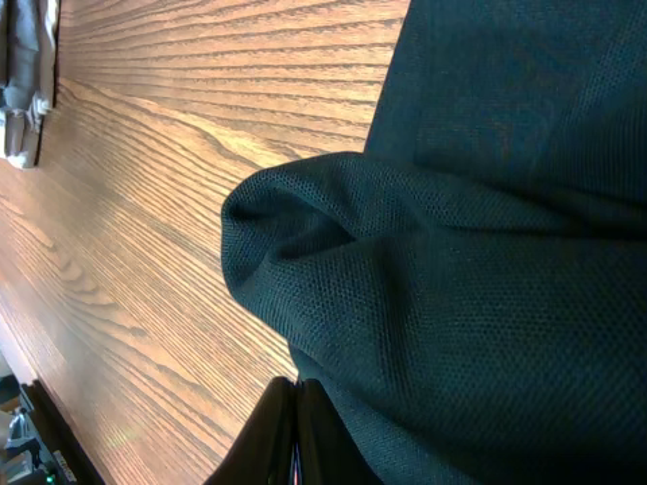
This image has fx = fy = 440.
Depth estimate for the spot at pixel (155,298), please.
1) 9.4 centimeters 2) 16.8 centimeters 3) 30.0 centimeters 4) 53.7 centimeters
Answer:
3
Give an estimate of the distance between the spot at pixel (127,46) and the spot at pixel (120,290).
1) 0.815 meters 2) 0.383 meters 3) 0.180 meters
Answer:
3
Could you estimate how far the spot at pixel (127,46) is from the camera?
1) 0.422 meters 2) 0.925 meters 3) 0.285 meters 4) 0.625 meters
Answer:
3
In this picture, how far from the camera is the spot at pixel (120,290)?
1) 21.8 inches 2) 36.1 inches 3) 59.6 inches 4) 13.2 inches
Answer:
4
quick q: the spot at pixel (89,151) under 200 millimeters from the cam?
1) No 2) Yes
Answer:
1
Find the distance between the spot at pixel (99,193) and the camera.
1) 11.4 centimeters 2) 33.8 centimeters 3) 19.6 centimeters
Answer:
2
